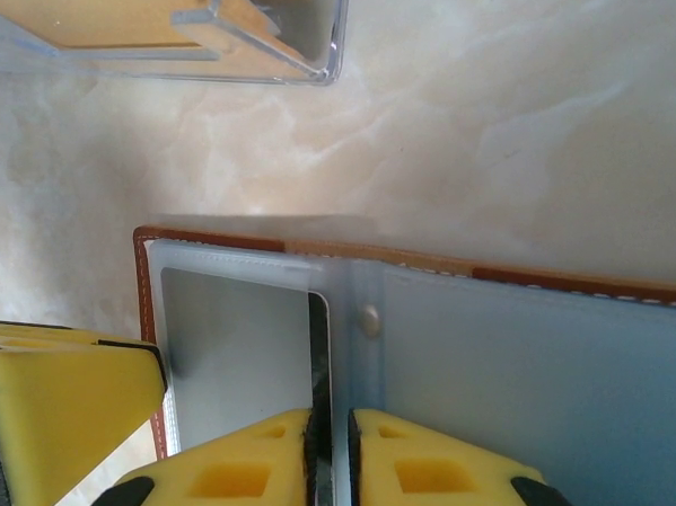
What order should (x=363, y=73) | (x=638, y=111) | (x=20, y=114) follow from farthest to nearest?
(x=20, y=114) > (x=363, y=73) > (x=638, y=111)

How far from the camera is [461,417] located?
8.3 centimetres

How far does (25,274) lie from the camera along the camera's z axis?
197 millimetres

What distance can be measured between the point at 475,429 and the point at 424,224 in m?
0.04

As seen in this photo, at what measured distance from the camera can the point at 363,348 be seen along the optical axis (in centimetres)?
9.3

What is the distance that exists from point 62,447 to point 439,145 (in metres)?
0.10

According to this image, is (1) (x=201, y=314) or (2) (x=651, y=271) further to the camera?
(1) (x=201, y=314)

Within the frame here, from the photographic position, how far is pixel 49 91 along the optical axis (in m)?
0.15

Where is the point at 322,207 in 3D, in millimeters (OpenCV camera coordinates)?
(-3, -10, 96)

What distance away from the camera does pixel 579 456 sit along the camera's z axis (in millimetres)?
72

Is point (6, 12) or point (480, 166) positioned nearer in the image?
point (480, 166)

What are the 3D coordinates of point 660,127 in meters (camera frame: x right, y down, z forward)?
(0.044, -0.017, 0.061)

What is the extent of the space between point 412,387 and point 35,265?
0.585 feet

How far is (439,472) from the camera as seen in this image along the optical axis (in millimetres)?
70

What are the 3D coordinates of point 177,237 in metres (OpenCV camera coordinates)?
(-0.046, -0.004, 0.126)

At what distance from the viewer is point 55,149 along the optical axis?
0.523 feet

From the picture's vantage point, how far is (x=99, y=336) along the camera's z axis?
0.426 ft

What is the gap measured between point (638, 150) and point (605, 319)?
0.082ft

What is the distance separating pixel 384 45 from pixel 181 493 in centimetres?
8.0

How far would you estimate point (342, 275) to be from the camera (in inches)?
3.63

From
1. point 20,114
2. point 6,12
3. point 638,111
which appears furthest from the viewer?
point 20,114

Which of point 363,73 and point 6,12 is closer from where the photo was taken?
point 363,73

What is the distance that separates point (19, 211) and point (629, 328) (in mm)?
220
